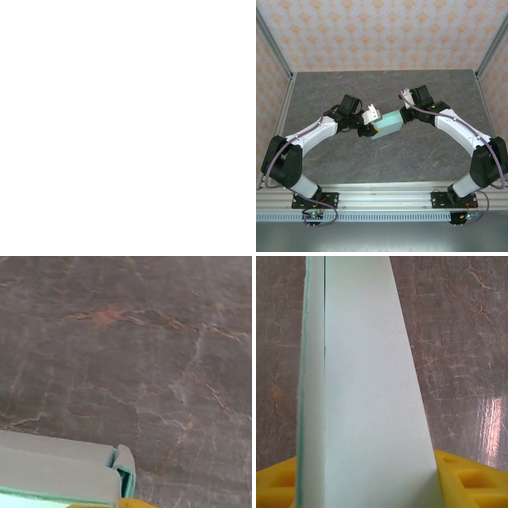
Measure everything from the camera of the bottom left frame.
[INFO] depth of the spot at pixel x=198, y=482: 24.4 cm
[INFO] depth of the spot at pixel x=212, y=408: 25.1 cm
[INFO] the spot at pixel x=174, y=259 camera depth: 27.1 cm
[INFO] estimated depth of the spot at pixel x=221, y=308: 26.2 cm
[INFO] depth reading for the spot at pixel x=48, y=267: 27.7 cm
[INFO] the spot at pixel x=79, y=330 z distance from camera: 26.7 cm
